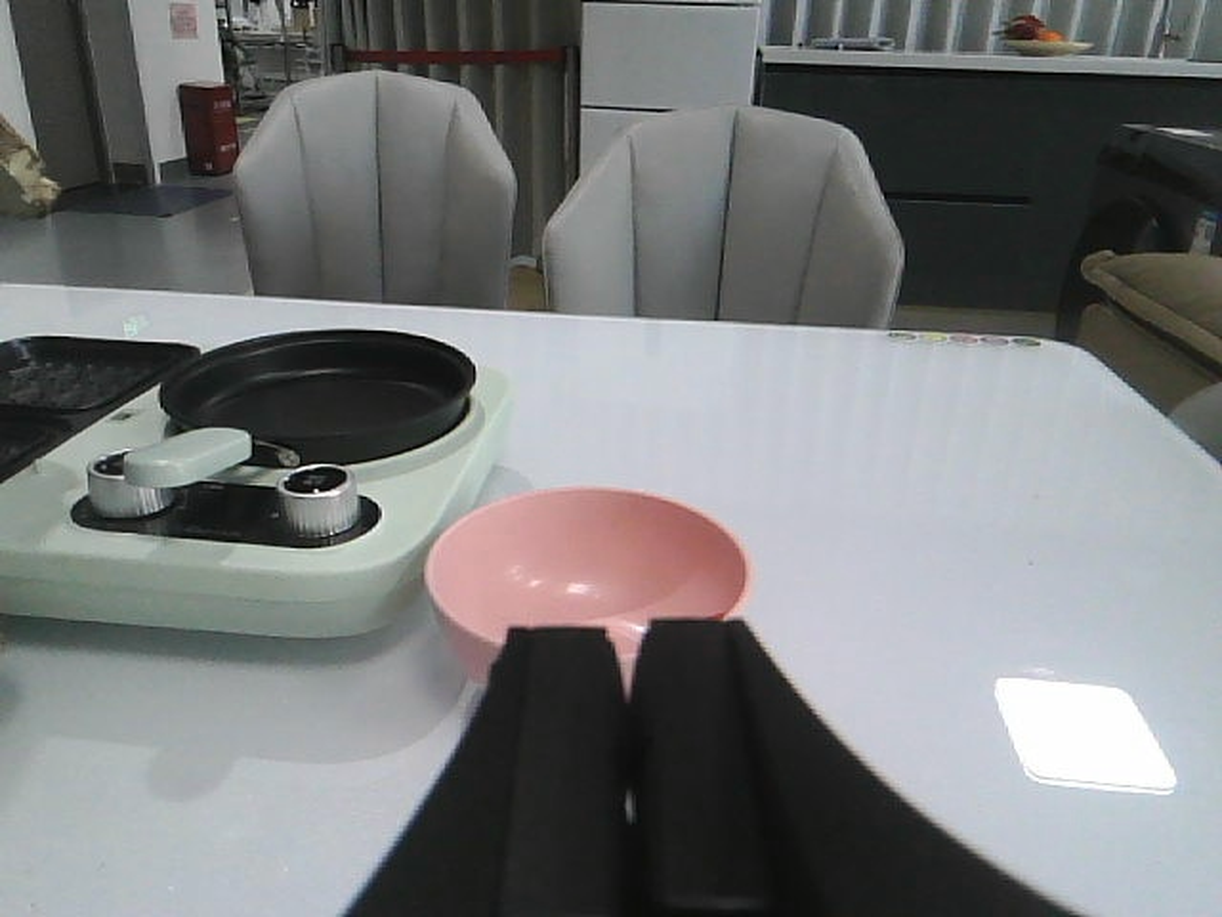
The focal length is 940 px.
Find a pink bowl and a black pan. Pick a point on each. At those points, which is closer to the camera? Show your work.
Pink bowl: pixel (608, 558), depth ≈ 43.9 cm
Black pan: pixel (340, 396), depth ≈ 55.2 cm
Depths: 43.9 < 55.2
Closer to the camera: pink bowl
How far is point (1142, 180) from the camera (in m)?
1.892
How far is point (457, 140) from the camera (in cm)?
172.1
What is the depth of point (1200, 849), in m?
0.334
